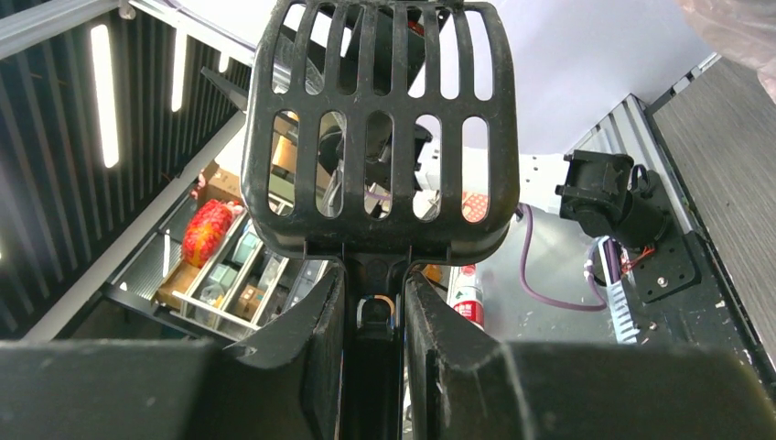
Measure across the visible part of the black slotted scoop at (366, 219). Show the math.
True size ≈ 8.1 cm
Edges: (253, 219), (509, 219)
Size in pixels = 509 − 253 = 256 px
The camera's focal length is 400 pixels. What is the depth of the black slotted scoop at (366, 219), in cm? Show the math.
Depth = focal length × true size ÷ size in pixels = 400 × 8.1 ÷ 256 = 12.7 cm
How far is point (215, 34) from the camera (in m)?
0.759
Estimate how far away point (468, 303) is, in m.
0.807
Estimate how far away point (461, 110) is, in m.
0.129
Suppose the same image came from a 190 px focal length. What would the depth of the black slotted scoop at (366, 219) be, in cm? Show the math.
Depth = focal length × true size ÷ size in pixels = 190 × 8.1 ÷ 256 = 6.0 cm
